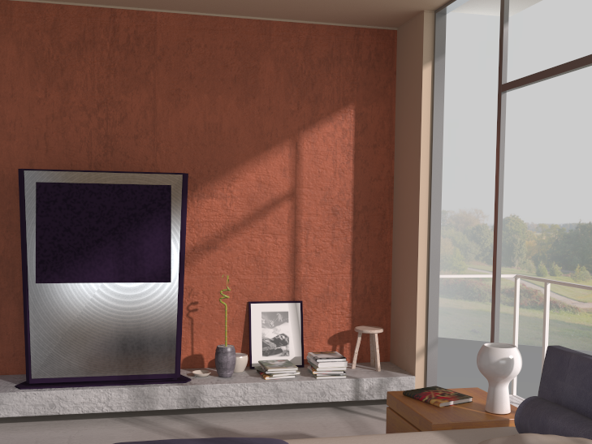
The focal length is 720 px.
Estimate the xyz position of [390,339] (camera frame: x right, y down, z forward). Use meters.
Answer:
(0.83, 1.03, 6.28)

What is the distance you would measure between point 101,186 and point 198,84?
120 cm

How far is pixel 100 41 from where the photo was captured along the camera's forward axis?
570 cm

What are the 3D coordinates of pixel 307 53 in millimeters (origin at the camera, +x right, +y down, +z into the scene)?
(95, -1406, 6073)

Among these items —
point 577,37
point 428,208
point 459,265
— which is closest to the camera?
point 428,208

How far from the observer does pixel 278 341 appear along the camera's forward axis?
19.6ft

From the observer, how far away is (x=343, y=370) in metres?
5.89

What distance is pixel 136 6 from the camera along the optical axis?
18.8ft

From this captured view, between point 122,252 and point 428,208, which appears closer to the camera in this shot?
point 122,252

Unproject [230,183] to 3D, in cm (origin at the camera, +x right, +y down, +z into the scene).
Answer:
(-54, -32, 594)

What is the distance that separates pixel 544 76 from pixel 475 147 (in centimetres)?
1860

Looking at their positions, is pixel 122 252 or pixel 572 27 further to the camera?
pixel 572 27

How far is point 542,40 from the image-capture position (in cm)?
2146

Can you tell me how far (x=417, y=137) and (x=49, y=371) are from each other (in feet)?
10.9

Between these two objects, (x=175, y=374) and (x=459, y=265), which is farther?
(x=459, y=265)

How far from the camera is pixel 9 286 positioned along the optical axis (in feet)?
18.3

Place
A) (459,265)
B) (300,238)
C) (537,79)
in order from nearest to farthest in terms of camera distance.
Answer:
(537,79) < (300,238) < (459,265)

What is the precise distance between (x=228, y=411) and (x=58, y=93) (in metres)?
2.80

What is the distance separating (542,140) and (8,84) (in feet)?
60.9

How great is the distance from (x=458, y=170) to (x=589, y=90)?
14.3ft

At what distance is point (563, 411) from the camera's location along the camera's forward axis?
9.71 feet

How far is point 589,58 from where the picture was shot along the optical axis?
384 centimetres

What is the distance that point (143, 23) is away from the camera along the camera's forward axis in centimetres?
577
